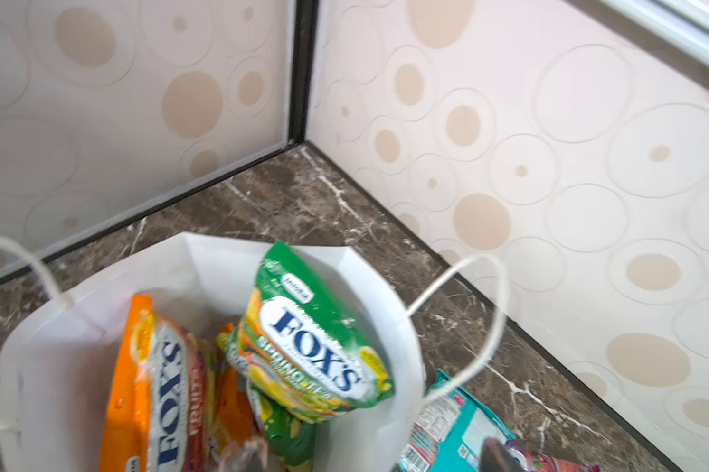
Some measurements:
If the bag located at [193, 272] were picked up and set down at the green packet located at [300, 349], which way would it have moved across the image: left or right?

right

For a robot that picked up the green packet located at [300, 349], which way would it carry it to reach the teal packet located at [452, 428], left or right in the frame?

right

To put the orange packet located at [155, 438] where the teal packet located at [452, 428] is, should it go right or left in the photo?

right

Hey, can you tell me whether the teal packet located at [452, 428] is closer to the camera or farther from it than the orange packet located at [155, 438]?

farther

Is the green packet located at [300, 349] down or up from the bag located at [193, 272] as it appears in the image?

down

